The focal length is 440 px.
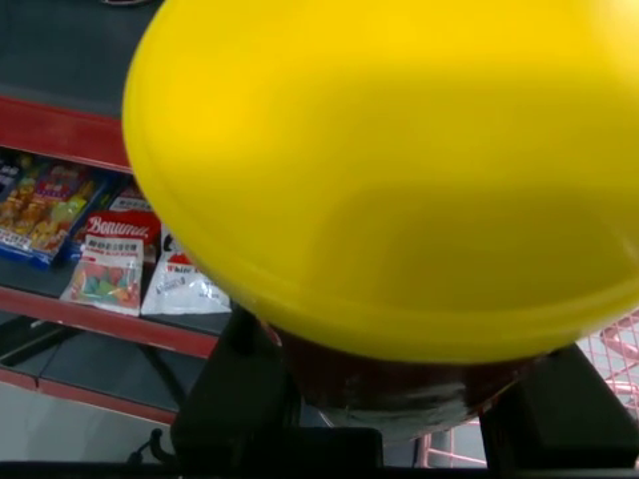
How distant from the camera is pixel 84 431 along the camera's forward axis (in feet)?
3.49

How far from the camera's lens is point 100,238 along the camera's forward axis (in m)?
0.73

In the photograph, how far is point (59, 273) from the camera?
0.73m

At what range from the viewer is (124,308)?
69.6cm

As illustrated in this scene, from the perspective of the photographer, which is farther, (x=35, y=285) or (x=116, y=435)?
(x=116, y=435)

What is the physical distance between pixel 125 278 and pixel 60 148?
0.38 metres

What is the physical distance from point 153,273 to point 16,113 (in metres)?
0.39

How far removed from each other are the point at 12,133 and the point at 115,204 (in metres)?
0.43

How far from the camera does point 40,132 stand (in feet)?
1.18

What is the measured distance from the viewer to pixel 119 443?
3.437 feet

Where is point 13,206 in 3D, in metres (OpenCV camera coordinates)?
(-0.505, -0.054, 0.768)

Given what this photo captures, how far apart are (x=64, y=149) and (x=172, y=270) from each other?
36.4 cm

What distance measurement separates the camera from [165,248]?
722 mm

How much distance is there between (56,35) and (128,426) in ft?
3.02

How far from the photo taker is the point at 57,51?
393 millimetres

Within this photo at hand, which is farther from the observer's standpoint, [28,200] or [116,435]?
[116,435]

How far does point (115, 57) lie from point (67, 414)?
98.7 cm

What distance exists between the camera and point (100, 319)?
712 millimetres

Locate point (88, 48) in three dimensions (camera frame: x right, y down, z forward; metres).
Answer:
(-0.200, -0.166, 0.398)

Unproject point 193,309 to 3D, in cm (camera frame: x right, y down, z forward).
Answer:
(-19.0, 10.5, 68.7)
